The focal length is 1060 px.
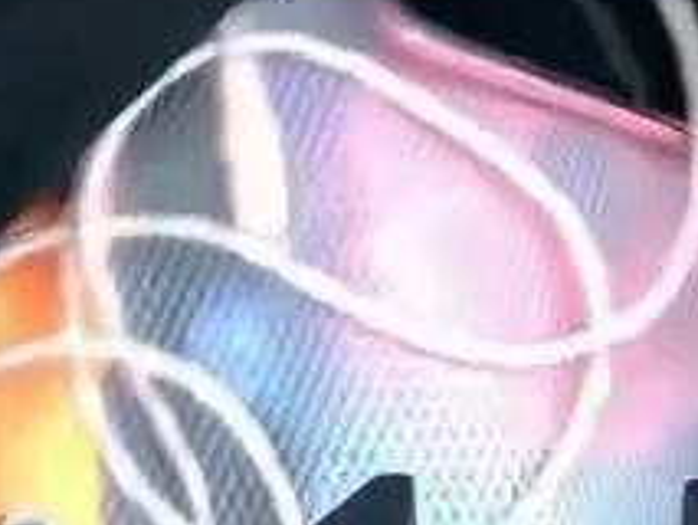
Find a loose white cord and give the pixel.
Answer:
(385,168)

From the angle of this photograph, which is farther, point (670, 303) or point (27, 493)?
point (670, 303)

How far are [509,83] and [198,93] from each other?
0.224ft

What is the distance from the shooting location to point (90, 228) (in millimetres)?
208

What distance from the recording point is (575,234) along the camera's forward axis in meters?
0.236

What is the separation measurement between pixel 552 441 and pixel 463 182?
6.0 centimetres

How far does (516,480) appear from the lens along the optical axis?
227mm

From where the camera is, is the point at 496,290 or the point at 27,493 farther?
the point at 496,290

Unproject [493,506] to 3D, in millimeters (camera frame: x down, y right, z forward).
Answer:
(53, 31, 225)

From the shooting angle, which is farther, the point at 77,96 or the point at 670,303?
the point at 670,303

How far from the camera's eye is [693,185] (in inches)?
9.71

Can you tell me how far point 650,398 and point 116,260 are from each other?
0.122 meters

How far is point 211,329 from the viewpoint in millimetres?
212

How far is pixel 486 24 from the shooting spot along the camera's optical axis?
0.238 meters

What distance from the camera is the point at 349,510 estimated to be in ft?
0.312

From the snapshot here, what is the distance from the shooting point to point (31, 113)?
197mm

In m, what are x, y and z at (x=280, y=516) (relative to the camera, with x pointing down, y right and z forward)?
(0.051, -0.013, 0.210)

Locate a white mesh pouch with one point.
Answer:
[486, 303]

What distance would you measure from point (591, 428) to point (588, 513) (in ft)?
0.063
